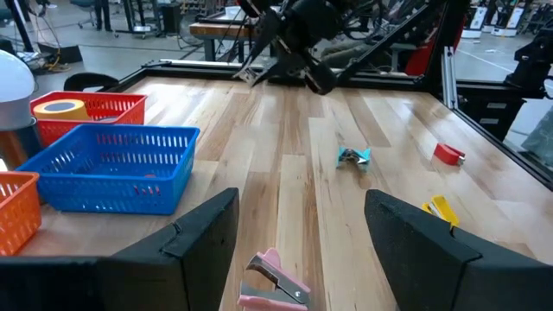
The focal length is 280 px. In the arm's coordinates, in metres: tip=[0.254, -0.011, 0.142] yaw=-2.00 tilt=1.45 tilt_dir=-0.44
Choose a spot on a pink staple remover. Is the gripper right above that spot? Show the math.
Pink staple remover: pixel (289, 298)
Where the gripper would land: below the picture
Gap right in the picture ~ 0.005 m
Gap up in the picture ~ 0.058 m
Picture right, in the arm's axes = (cos(yaw), sin(yaw)) = (cos(-2.00), sin(-2.00)) = (-0.416, -0.909)
Picture up, in the arm's axes = (-sin(yaw), cos(yaw)) = (0.909, -0.416)
Move = gap right * picture right + gap up * picture up = 0.005 * (-0.416, -0.909) + 0.058 * (0.909, -0.416) = (0.051, -0.029) m
Target = tip + move = (0.254, -0.011) + (0.051, -0.029) = (0.305, -0.040) m
Length of the move = sqrt(0.051**2 + (-0.029)**2) = 0.059 m
Lined up (within 0.02 m)? 0.059 >= 0.02, so no
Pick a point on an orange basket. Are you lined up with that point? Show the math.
Orange basket: pixel (20, 206)
Where the gripper would land: below the picture
Gap right in the picture ~ -0.234 m
Gap up in the picture ~ 0.112 m
Picture right, in the arm's axes = (cos(yaw), sin(yaw)) = (cos(-2.00), sin(-2.00)) = (-0.416, -0.909)
Picture up, in the arm's axes = (-sin(yaw), cos(yaw)) = (0.909, -0.416)
Move = gap right * picture right + gap up * picture up = -0.234 * (-0.416, -0.909) + 0.112 * (0.909, -0.416) = (0.199, 0.166) m
Target = tip + move = (0.254, -0.011) + (0.199, 0.166) = (0.453, 0.155) m
Length of the move = sqrt(0.199**2 + 0.166**2) = 0.259 m
Lined up (within 0.02 m)? 0.259 >= 0.02, so no
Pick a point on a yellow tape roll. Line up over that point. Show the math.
Yellow tape roll: pixel (64, 109)
Where the gripper would land: below the picture
Gap right in the picture ~ -0.318 m
Gap up in the picture ~ 0.303 m
Picture right, in the arm's axes = (cos(yaw), sin(yaw)) = (cos(-2.00), sin(-2.00)) = (-0.416, -0.909)
Picture up, in the arm's axes = (-sin(yaw), cos(yaw)) = (0.909, -0.416)
Move = gap right * picture right + gap up * picture up = -0.318 * (-0.416, -0.909) + 0.303 * (0.909, -0.416) = (0.408, 0.163) m
Target = tip + move = (0.254, -0.011) + (0.408, 0.163) = (0.662, 0.152) m
Length of the move = sqrt(0.408**2 + 0.163**2) = 0.439 m
Lined up already (within 0.02 m)? 0.439 >= 0.02, so no
